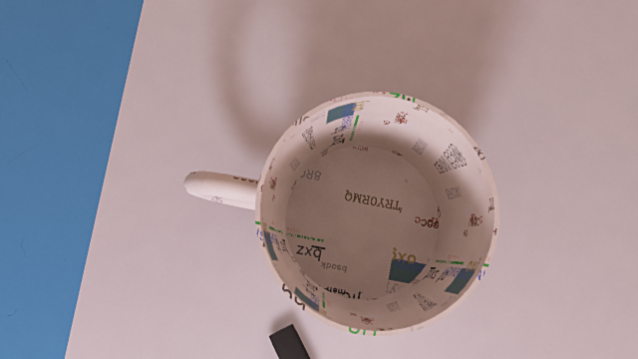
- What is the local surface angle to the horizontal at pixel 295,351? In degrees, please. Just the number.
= 1
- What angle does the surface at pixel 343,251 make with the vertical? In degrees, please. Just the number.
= 90
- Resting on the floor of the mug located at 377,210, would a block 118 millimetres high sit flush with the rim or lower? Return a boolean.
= False
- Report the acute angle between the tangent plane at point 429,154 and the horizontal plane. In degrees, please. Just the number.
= 83
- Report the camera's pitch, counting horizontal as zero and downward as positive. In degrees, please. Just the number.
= 83
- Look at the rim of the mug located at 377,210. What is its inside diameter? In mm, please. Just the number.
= 93
